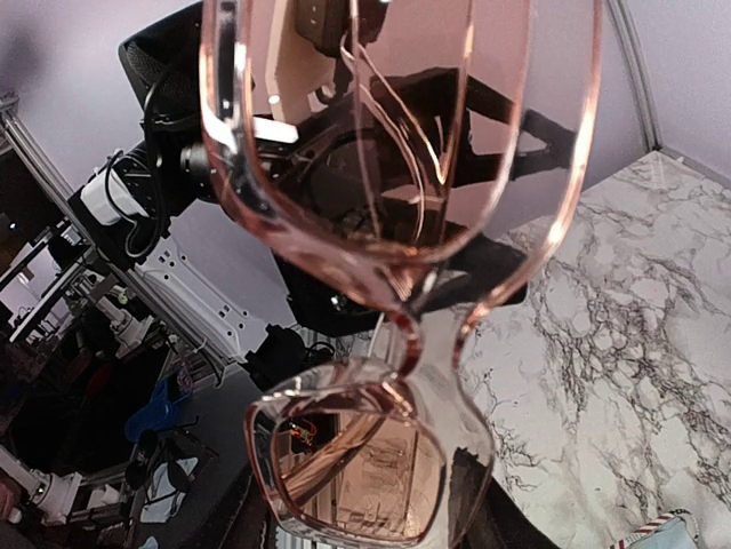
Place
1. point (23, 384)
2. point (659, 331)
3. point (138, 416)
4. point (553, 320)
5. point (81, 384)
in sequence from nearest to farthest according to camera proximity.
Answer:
point (659, 331) → point (553, 320) → point (138, 416) → point (23, 384) → point (81, 384)

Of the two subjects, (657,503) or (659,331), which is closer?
(657,503)

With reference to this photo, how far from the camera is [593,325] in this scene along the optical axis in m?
0.424

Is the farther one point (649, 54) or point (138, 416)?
point (138, 416)

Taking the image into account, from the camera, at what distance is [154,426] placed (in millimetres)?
707

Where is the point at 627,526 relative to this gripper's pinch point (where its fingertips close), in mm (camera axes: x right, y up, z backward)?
(240, -175, -147)

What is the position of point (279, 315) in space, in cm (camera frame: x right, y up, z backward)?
(-16.3, -9.2, -82.2)

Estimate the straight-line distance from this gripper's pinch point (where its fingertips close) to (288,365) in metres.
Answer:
0.447

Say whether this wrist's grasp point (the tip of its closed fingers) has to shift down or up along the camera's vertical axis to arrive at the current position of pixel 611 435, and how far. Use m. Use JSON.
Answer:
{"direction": "down", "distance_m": 0.113}

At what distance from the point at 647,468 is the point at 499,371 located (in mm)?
221

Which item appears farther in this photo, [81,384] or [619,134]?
[81,384]

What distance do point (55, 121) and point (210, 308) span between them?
491mm

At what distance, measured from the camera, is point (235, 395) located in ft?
2.351

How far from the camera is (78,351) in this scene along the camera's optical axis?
2792mm

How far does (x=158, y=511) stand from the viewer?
559mm

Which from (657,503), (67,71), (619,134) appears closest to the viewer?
(657,503)

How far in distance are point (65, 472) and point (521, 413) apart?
1.093 meters

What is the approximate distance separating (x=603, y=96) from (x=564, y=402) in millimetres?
552

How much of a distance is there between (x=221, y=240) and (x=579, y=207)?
652 mm

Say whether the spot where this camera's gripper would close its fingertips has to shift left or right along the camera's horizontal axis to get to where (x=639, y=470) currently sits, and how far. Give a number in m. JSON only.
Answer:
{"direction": "right", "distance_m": 0.266}

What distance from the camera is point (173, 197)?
0.238m

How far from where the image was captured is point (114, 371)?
7.550 feet

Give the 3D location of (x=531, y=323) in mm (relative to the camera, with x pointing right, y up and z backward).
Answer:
(231, -68, -483)

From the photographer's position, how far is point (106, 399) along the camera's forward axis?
2.356 metres

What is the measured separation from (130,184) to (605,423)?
1.586 ft

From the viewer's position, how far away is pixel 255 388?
27.56 inches

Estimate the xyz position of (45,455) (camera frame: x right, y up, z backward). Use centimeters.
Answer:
(-232.8, -137.6, -208.2)
